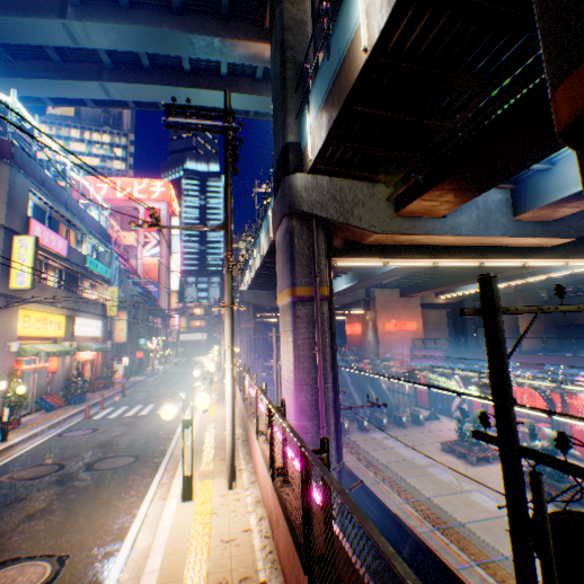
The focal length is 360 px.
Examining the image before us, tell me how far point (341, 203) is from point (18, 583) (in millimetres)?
12301

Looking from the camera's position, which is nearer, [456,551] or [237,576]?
[237,576]

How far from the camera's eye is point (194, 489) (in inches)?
337

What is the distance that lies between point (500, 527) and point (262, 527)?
1641 cm

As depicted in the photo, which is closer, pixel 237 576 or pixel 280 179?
pixel 237 576

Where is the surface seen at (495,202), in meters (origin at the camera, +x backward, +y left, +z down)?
(-14.66, -8.59, -3.80)

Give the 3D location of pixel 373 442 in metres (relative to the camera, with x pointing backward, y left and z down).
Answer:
(-31.64, -7.16, 12.97)

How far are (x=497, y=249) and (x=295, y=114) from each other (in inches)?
425

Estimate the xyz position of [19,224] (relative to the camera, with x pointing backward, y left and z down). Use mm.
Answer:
(-17612, 12890, -3235)

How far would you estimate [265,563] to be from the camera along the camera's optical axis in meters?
5.63

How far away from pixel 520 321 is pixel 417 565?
1897 inches

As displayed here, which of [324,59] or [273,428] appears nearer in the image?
[273,428]

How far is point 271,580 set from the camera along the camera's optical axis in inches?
206

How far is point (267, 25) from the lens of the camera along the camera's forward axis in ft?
78.2

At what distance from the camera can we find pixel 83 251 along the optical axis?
26.3m

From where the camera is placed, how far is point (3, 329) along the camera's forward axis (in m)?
16.5

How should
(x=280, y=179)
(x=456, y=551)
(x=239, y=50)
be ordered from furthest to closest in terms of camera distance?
(x=239, y=50)
(x=456, y=551)
(x=280, y=179)

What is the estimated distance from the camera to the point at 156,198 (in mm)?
66125

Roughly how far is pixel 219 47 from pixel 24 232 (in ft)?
56.2

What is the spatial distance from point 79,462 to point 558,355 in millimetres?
29610

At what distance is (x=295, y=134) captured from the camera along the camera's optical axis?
1414 cm

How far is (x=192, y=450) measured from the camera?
812 centimetres

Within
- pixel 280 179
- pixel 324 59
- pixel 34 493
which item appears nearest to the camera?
pixel 34 493
